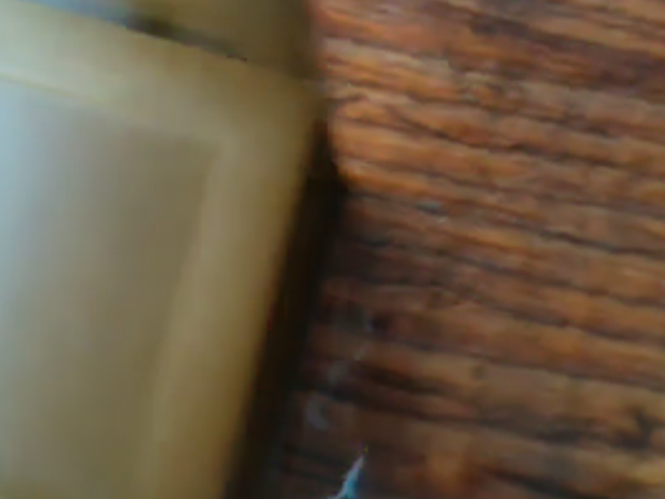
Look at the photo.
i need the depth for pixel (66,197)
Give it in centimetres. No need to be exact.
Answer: 31 centimetres
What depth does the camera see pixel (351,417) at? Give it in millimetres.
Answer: 576 millimetres
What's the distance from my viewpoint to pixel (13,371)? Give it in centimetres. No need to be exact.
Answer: 31 centimetres
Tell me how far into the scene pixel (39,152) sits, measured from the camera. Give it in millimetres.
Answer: 315 millimetres
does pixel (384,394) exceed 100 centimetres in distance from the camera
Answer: No
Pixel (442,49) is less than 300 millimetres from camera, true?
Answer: No
